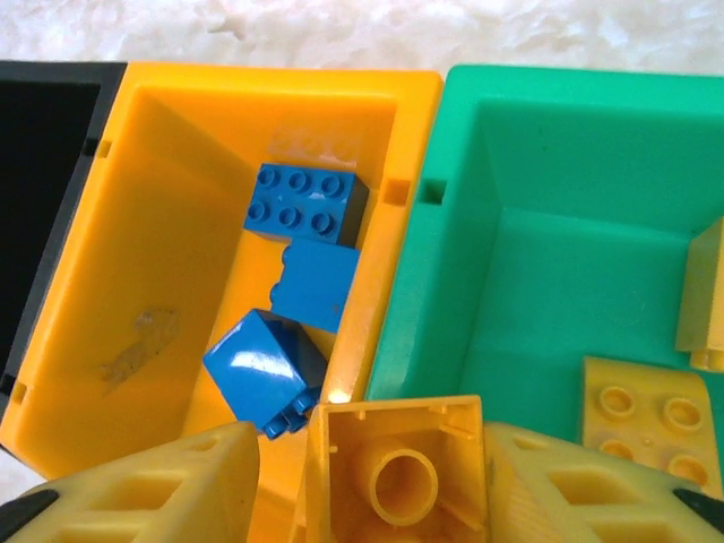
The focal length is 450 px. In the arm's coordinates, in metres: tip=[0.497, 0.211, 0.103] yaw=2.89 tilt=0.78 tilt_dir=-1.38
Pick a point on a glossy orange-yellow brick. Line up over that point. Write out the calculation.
Glossy orange-yellow brick: at (396, 474)
Spot straight below the gripper: (365, 444)
Offset right in the image ≈ 0.007 m
Offset up in the image ≈ -0.004 m
Image right, in the arm's axes = (cos(yaw), sin(yaw)) = (cos(2.89), sin(2.89)) = (-0.969, 0.249)
Image up, in the arm's axes = (-sin(yaw), cos(yaw)) = (-0.249, -0.969)
Move = offset right * image right + offset up * image up = 0.007 * (-0.969, 0.249) + (-0.004) * (-0.249, -0.969) = (-0.006, 0.006) m
New position = tip + move = (0.497, 0.211) + (-0.006, 0.006) = (0.491, 0.217) m
Length of the move = sqrt((-0.006)^2 + 0.006^2) = 0.008 m
Already lined up (within 0.02 m)? 0.008 < 0.02, so yes
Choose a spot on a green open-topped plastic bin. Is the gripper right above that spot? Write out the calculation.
Green open-topped plastic bin: at (569, 187)
Spot straight below the gripper: (365, 444)
Offset right in the image ≈ 0.049 m
Offset up in the image ≈ 0.072 m
Image right, in the arm's axes = (cos(yaw), sin(yaw)) = (cos(2.89), sin(2.89)) = (-0.969, 0.249)
Image up, in the arm's axes = (-sin(yaw), cos(yaw)) = (-0.249, -0.969)
Move = offset right * image right + offset up * image up = 0.049 * (-0.969, 0.249) + 0.072 * (-0.249, -0.969) = (-0.065, -0.058) m
New position = tip + move = (0.497, 0.211) + (-0.065, -0.058) = (0.432, 0.153) m
Length of the move = sqrt((-0.065)^2 + (-0.058)^2) = 0.087 m
Lined up (within 0.02 m)? 0.087 >= 0.02, so no
